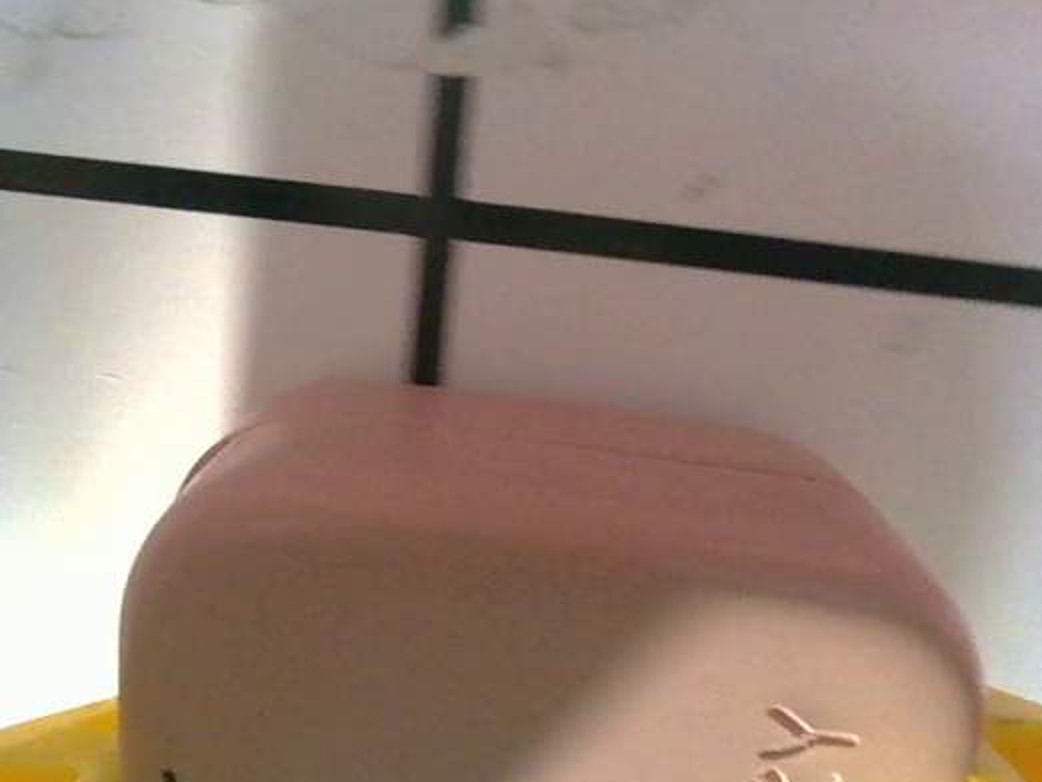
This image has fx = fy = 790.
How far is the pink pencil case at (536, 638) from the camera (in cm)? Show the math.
True span ~ 6.2 cm
Endpoints: (121, 638), (969, 638)
Span in pixels = 969 - 121 = 848 px
Distance = focal length * true span / span in pixels = 790 * 6.2 / 848 = 5.8 cm
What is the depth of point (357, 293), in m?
0.080
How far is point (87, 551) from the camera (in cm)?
9.0
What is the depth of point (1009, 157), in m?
0.073
